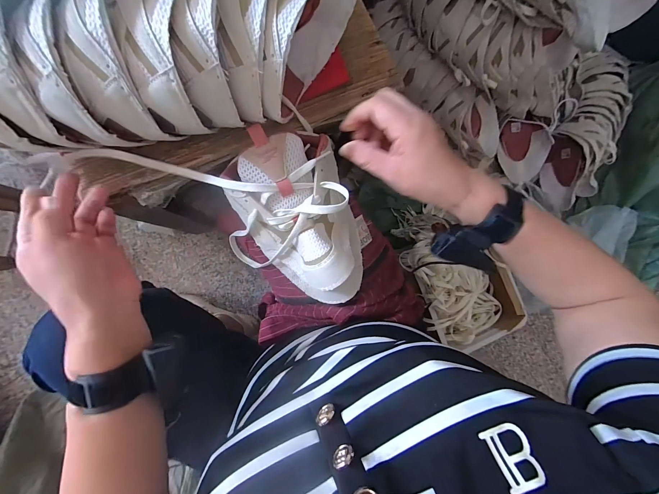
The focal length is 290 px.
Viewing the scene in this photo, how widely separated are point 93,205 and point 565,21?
2.205ft

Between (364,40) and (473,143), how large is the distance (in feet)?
1.419

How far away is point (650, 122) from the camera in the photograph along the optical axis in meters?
0.822

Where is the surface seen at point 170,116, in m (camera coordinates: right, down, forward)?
(-0.144, -0.118, 0.261)

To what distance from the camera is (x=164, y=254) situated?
77.9 centimetres

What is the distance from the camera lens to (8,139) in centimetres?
25.2

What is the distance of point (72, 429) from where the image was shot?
24.8 centimetres

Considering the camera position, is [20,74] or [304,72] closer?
[20,74]

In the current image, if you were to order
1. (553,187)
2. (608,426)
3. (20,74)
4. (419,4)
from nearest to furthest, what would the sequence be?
(608,426)
(20,74)
(419,4)
(553,187)

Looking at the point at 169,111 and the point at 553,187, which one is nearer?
the point at 169,111

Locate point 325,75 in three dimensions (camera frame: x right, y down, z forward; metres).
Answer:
(-0.006, -0.222, 0.373)

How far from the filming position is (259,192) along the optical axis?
32.3 cm

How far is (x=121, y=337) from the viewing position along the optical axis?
0.858 feet

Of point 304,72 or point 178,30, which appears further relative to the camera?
point 304,72

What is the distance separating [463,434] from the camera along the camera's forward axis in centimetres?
18.6

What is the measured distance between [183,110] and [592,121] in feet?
3.262

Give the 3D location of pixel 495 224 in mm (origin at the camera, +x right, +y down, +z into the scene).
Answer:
(166, -22, 288)

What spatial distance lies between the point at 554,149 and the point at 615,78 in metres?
0.233

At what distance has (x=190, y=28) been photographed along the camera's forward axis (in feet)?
0.723

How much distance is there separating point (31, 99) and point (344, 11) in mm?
334

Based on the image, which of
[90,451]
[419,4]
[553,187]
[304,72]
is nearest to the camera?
[90,451]

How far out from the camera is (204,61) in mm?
233

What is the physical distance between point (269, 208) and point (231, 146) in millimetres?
101
